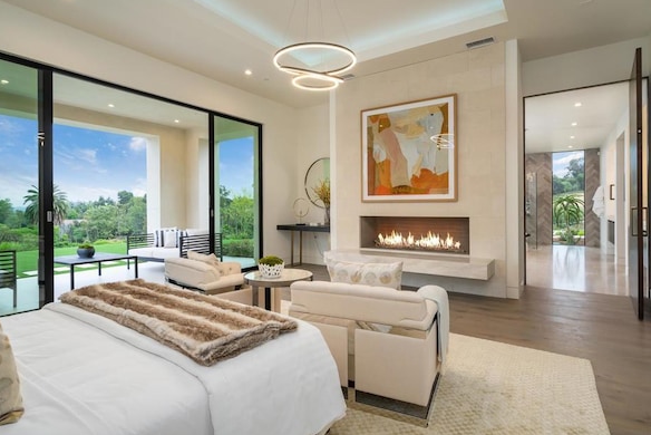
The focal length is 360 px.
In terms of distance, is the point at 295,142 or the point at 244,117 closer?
the point at 244,117

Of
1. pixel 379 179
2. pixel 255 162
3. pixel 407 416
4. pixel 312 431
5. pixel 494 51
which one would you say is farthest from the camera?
pixel 255 162

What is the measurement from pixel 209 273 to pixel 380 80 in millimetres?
3972

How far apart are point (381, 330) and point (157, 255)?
5114 millimetres

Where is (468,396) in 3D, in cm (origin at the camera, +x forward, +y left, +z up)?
(225, -88, -110)

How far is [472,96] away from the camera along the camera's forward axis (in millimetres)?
4878

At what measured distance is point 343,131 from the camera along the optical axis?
6.07 meters

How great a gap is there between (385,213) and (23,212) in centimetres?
450

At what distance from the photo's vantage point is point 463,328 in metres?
3.52

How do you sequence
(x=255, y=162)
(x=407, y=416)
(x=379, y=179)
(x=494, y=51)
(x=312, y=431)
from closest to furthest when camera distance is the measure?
(x=312, y=431) < (x=407, y=416) < (x=494, y=51) < (x=379, y=179) < (x=255, y=162)

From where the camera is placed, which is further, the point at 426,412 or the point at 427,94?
the point at 427,94

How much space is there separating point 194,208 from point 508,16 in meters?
5.41

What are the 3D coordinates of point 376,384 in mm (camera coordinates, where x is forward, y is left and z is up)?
(2127, -295, -967)

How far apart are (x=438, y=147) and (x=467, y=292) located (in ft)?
6.74

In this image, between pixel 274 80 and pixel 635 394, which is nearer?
pixel 635 394

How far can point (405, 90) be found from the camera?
17.9 ft

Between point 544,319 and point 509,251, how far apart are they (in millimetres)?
1147

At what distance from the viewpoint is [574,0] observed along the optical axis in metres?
3.65

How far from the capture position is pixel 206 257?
382 centimetres

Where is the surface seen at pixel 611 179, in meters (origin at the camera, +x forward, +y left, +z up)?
(9.03, -7.18, 0.97)

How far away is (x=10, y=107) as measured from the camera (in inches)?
150

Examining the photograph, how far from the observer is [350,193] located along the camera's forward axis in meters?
6.02

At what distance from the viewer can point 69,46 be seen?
159 inches
